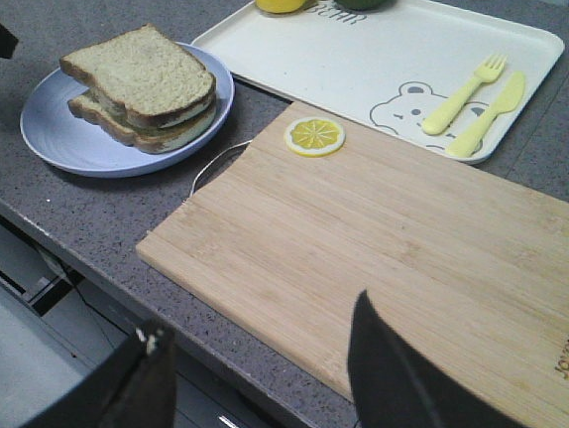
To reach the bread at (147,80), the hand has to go left.
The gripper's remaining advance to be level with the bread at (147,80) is 16 inches.
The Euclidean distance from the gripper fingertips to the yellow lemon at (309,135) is 15 inches.
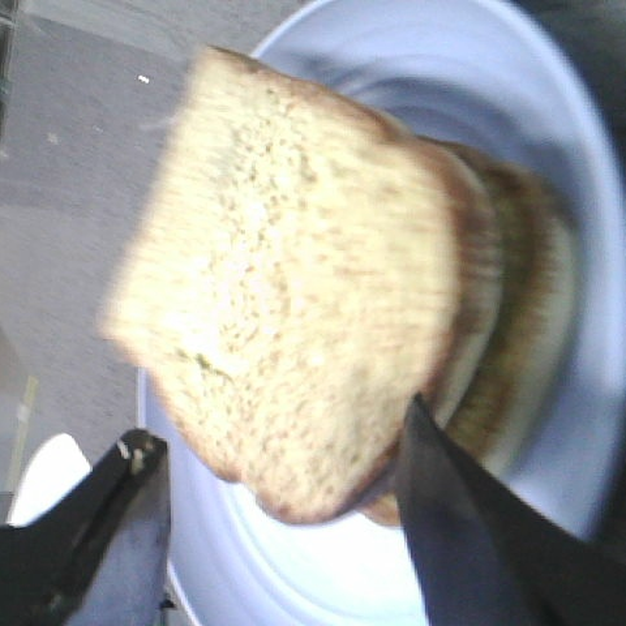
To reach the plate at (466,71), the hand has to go right.
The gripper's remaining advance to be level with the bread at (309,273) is 2 inches.
